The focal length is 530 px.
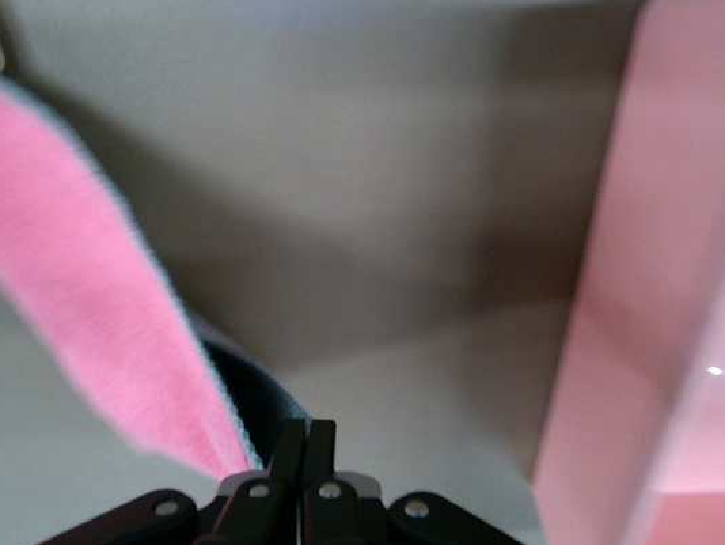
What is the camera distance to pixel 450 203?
0.796ft

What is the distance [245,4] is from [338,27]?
0.036 m

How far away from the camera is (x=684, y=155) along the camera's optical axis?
17.9 centimetres

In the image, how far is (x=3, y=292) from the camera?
9.93 inches

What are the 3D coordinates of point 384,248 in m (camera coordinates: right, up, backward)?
(0.011, 0.012, -0.253)

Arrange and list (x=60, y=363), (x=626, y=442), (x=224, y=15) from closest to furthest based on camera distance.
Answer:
(x=224, y=15) < (x=626, y=442) < (x=60, y=363)

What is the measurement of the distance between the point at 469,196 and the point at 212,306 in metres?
0.137

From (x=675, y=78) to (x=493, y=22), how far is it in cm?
6.8

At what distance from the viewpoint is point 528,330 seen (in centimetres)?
28.3

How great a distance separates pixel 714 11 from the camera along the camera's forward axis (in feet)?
0.542

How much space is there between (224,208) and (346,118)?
0.226ft

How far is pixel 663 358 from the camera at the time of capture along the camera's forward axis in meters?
0.191

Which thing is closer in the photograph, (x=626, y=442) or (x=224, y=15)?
(x=224, y=15)

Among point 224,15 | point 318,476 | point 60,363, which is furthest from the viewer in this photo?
point 60,363

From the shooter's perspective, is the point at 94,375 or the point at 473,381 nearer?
the point at 94,375

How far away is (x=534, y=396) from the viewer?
309mm

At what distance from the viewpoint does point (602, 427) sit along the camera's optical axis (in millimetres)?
245

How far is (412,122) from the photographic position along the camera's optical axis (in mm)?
222

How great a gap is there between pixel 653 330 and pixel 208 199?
190 mm

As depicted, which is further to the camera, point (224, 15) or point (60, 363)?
point (60, 363)

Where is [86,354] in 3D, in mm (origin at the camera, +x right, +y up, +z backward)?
(-133, -39, -249)

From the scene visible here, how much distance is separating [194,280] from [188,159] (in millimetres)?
62

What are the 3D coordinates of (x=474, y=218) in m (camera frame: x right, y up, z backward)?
(0.052, 0.026, -0.248)
